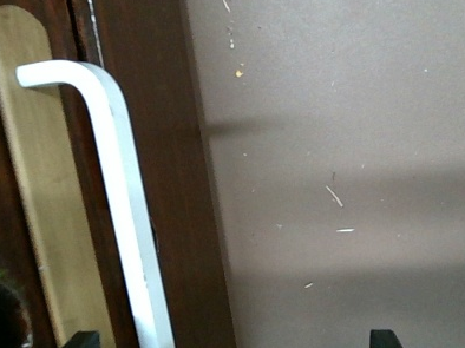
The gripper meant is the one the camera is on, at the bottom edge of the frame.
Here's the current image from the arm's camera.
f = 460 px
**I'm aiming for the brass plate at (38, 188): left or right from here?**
left

